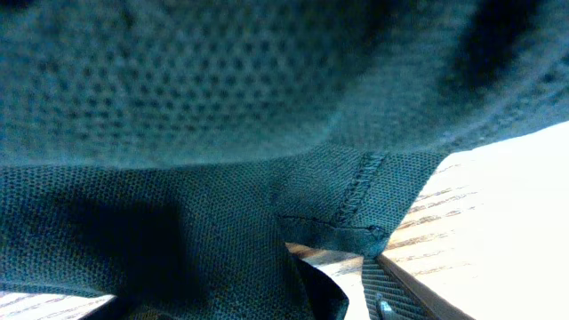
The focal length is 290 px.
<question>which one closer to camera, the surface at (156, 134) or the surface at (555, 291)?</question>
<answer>The surface at (156, 134), it seems.</answer>
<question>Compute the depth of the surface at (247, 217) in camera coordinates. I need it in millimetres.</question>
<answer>The depth is 73 mm.</answer>
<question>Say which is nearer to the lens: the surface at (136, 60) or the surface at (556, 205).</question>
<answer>The surface at (136, 60) is nearer.</answer>
